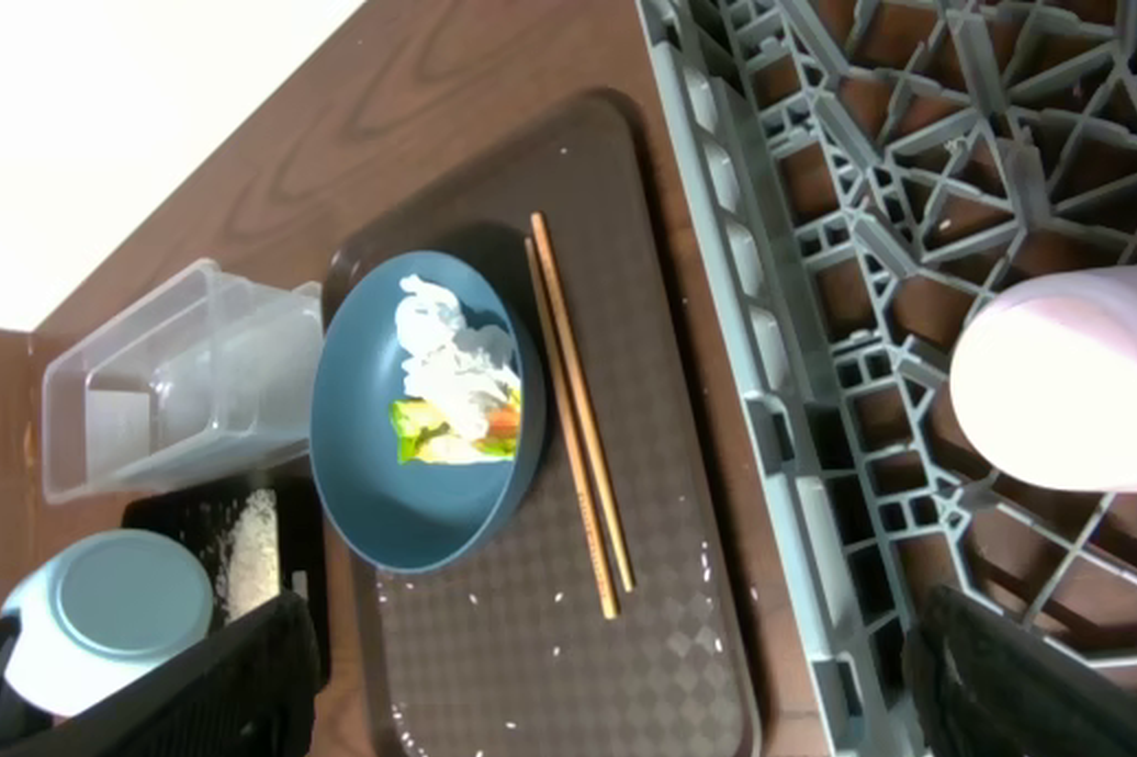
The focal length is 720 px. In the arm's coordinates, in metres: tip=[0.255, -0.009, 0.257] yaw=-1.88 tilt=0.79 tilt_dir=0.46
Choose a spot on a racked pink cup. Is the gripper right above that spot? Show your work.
Racked pink cup: at (1131, 369)
Going straight down, the gripper lands at: (941, 530)
Offset right in the picture ~ 0.064 m
Offset up in the picture ~ 0.050 m
Picture right, in the arm's axes = (cos(yaw), sin(yaw)) = (cos(-1.88), sin(-1.88)) = (-0.304, -0.953)
Picture up, in the arm's axes = (-sin(yaw), cos(yaw)) = (0.953, -0.304)
Move = offset right * picture right + offset up * picture up = 0.064 * (-0.304, -0.953) + 0.050 * (0.953, -0.304) = (0.028, -0.076) m
Goal = tip + move = (0.255, -0.009) + (0.028, -0.076) = (0.283, -0.085) m
Distance to move = sqrt(0.028**2 + (-0.076)**2) = 0.081 m
Lined up (within 0.02 m)? 0.081 >= 0.02, so no
